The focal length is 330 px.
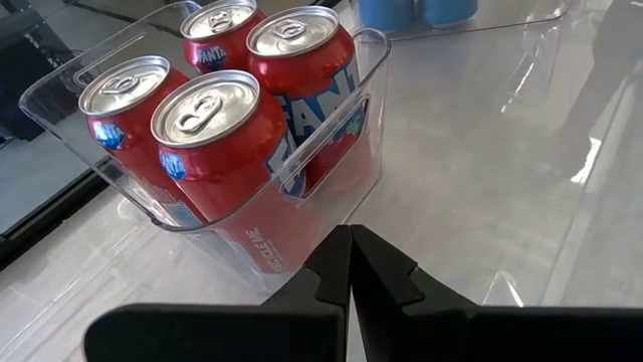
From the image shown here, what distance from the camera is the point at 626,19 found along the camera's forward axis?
320 mm

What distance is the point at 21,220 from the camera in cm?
29.2

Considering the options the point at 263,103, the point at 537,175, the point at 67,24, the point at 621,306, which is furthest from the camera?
the point at 67,24

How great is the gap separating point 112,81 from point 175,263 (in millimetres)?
137

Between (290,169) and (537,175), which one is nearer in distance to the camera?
(290,169)

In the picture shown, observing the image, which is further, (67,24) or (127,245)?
(67,24)

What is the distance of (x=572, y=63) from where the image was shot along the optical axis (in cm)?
29.7

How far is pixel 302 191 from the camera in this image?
180 millimetres

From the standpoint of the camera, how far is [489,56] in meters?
0.33

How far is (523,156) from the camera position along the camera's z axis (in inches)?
9.65

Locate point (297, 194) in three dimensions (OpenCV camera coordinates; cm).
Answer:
(-1.4, 0.5, 17.4)

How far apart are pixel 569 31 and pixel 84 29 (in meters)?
3.65

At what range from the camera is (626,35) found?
1.002 ft

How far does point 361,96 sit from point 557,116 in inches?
7.32

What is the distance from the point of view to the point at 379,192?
25.2cm

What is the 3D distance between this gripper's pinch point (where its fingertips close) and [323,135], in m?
0.06

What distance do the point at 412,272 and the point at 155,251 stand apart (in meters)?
0.25

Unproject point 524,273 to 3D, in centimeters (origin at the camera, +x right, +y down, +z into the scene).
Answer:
(12.0, 5.3, 19.3)

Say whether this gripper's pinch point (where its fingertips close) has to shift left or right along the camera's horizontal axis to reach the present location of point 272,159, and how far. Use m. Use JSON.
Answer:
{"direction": "left", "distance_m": 0.034}

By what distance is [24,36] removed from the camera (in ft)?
7.18

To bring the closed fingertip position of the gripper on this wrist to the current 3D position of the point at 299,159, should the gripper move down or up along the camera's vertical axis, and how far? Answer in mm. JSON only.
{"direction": "up", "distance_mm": 31}

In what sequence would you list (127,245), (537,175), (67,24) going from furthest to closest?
1. (67,24)
2. (127,245)
3. (537,175)

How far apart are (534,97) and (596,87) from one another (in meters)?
0.05

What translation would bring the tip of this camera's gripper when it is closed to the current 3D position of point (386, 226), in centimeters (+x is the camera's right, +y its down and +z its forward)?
(3.4, 1.1, 12.3)

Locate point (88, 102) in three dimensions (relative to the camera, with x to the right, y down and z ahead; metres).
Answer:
(-0.129, -0.045, 0.177)

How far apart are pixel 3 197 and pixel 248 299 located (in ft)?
7.91

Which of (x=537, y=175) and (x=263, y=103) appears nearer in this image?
(x=263, y=103)
